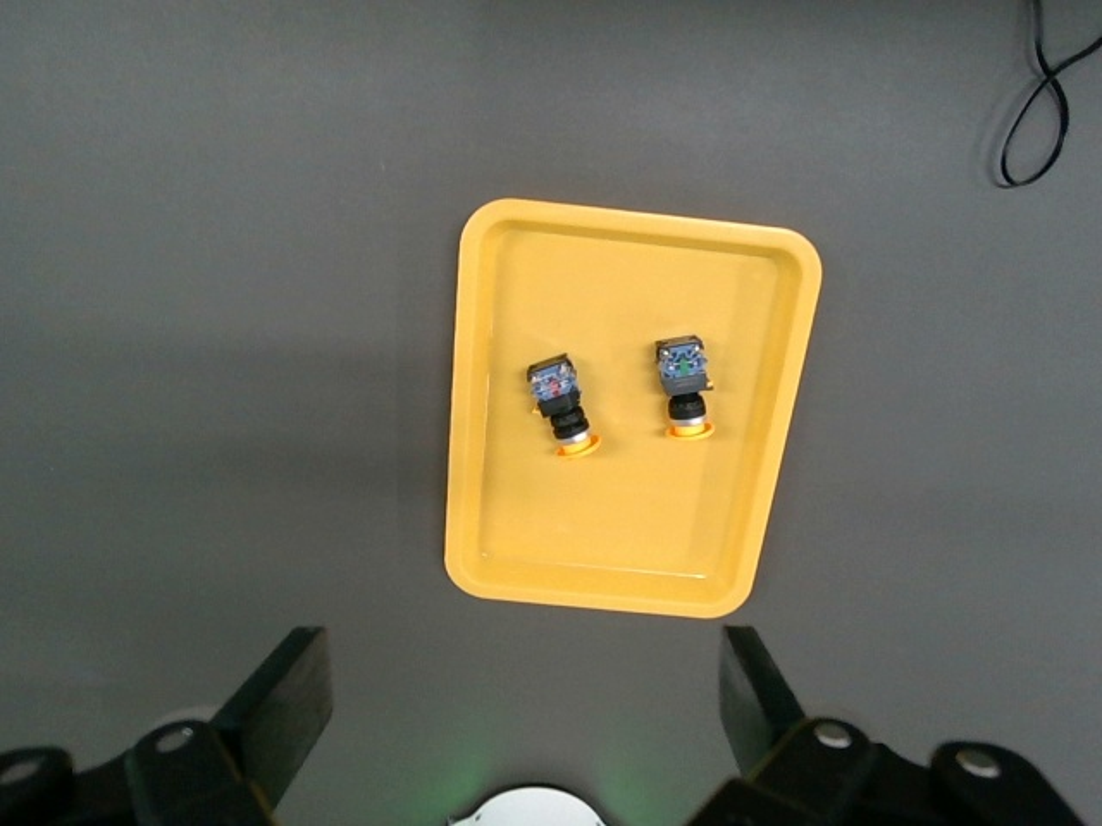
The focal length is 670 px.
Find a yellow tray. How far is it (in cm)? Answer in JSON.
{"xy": [501, 518], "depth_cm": 58.5}
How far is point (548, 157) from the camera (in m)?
0.487
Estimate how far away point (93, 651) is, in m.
0.642
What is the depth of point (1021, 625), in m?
0.615
